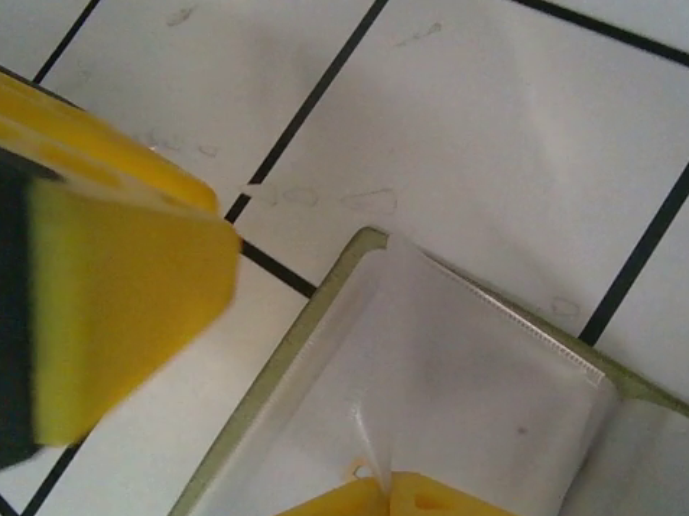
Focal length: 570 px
Question: Quick one: depth of point (478, 44)?
Answer: Around 6.3 inches.

Question: What distance separates point (305, 317) from the camera?
Answer: Around 5.9 inches.

Question: Report the depth value at point (107, 419).
Answer: Around 6.3 inches.

Question: Is point (162, 308) more remote from the camera than point (291, 120)?
Answer: No.

Question: Next, the distance between point (291, 120) and point (305, 317).
Answer: Around 2.3 inches.

Question: I'd like to know the distance between point (162, 308) and point (478, 44).
Answer: Around 4.7 inches.

Question: Checking: how far is point (618, 432) from my camera right now?
Answer: Around 4.6 inches.

Question: How far is point (618, 432) located from point (107, 419)?
Answer: Around 5.2 inches.

